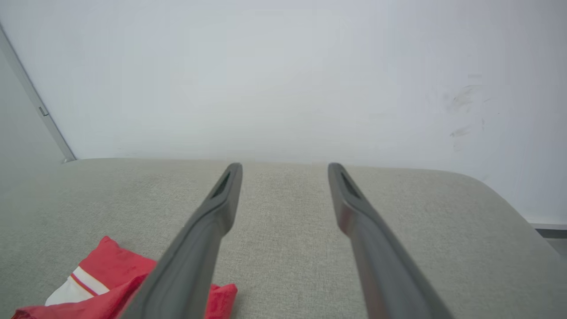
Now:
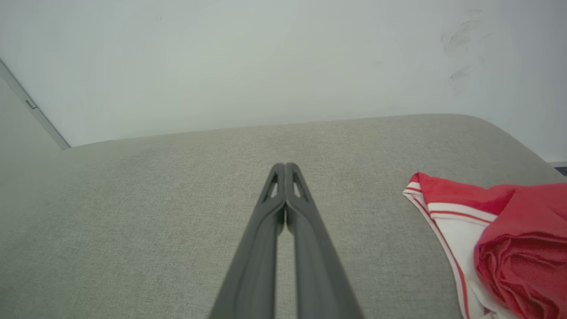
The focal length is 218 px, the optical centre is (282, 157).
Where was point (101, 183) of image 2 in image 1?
[101, 207]
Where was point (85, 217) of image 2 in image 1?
[80, 244]
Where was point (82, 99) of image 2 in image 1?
[94, 113]
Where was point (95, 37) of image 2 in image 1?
[117, 60]
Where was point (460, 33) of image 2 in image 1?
[462, 96]
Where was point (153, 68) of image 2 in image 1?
[167, 94]
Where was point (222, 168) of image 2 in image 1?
hidden
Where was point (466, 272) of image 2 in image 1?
out of view
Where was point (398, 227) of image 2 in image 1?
hidden
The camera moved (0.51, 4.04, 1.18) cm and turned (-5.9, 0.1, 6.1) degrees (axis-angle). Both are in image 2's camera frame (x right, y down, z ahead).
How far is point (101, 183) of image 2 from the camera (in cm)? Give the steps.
In image 1: (101, 207)
Lens distortion: too large to triangulate
Estimated depth ≈ 39.4 cm
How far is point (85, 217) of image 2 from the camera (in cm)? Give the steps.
In image 1: (80, 244)
Lens distortion: too large to triangulate
Estimated depth ≈ 32.0 cm
